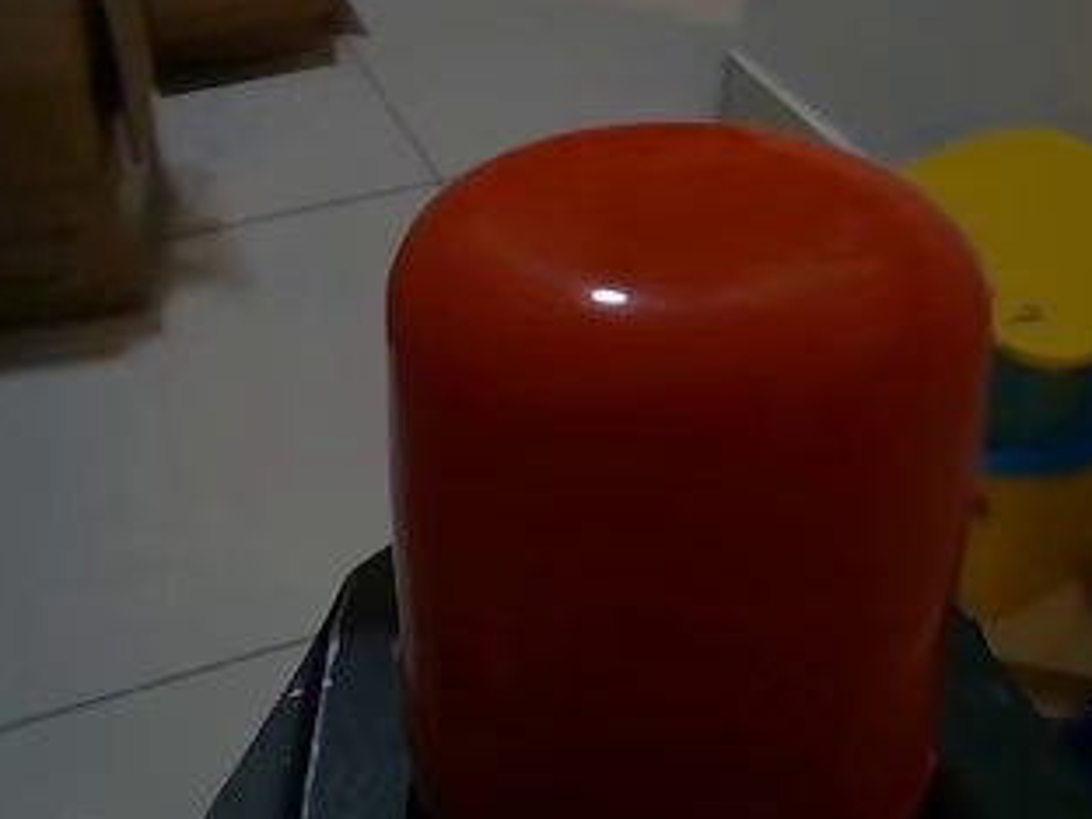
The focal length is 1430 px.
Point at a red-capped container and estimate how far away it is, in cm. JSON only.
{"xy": [687, 351], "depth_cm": 5.9}
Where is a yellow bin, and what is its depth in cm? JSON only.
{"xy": [1076, 414], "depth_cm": 87.9}
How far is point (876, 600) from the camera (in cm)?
6.2
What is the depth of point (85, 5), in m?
1.138
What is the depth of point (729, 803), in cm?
6.3
